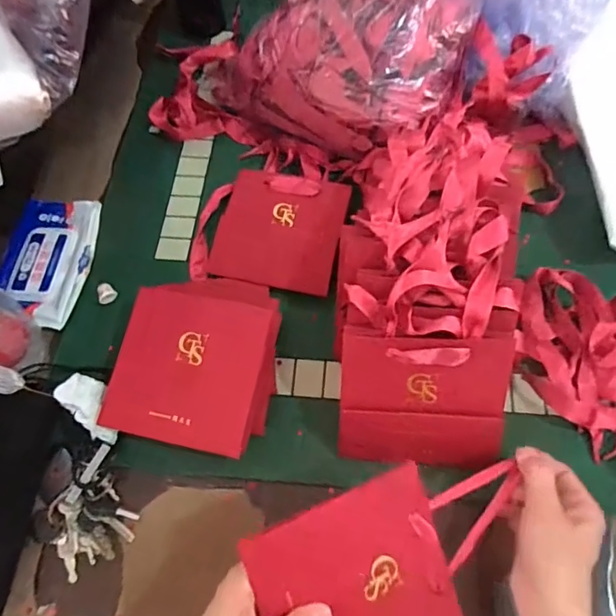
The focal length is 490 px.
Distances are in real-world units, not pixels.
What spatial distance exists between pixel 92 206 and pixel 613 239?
577 millimetres

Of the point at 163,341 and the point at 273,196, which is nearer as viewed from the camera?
the point at 163,341

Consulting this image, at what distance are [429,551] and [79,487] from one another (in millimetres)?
317

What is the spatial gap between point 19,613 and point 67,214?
1.353ft

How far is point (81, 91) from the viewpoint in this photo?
2.149ft

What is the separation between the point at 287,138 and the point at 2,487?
1.625ft

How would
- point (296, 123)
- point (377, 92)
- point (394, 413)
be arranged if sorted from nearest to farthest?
point (394, 413) → point (377, 92) → point (296, 123)

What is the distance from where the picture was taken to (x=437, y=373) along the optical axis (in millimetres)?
408

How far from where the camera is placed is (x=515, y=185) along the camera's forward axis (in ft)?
1.590

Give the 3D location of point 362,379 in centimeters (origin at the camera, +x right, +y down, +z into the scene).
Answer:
(4.7, 6.1, 41.3)

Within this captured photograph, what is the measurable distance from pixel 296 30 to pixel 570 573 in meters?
0.564

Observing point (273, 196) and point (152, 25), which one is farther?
point (152, 25)

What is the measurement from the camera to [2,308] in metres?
0.446

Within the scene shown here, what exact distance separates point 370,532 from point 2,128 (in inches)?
15.97

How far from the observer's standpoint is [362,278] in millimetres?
424

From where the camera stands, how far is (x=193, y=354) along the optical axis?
459 mm

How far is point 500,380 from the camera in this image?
407 mm

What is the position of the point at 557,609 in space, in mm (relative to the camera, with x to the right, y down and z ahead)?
(167, 203, 326)

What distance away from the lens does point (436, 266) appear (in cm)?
39.6

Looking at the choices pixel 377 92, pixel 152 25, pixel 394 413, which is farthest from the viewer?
pixel 152 25

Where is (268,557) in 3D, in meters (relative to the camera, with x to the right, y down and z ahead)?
(-0.028, 0.175, 0.341)

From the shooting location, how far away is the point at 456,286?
1.299ft

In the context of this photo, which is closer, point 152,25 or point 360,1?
point 360,1
